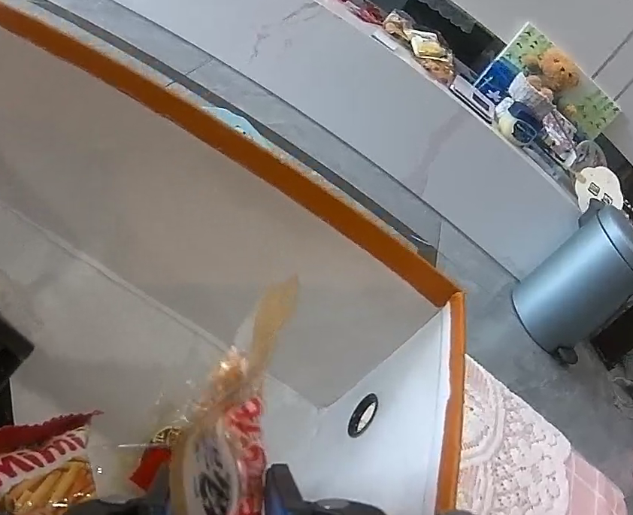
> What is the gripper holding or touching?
A shiny, see-through snack packet with red markings
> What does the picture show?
A close view into an open white box with orange-brown edges and snack packets inside, with a grey bin and a cluttered ledge beyond it.
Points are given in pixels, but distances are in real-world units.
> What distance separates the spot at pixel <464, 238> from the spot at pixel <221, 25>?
90 cm.
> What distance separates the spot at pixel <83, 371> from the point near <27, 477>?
9 cm.
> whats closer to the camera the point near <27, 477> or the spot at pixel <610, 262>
The point near <27, 477>.
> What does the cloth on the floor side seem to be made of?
Lace-like fabric
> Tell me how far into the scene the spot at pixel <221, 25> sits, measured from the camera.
146 cm.
